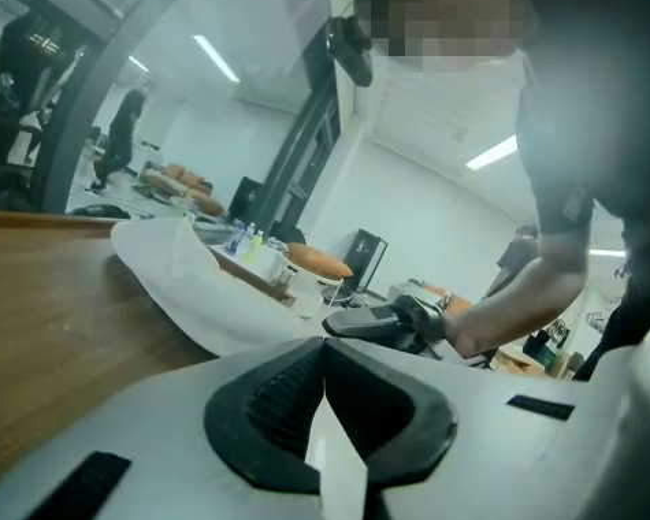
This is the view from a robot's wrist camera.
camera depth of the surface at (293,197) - 2.65 metres
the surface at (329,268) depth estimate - 1.70 metres
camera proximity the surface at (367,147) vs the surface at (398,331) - The surface at (398,331)
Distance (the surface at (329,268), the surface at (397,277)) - 2.40 metres
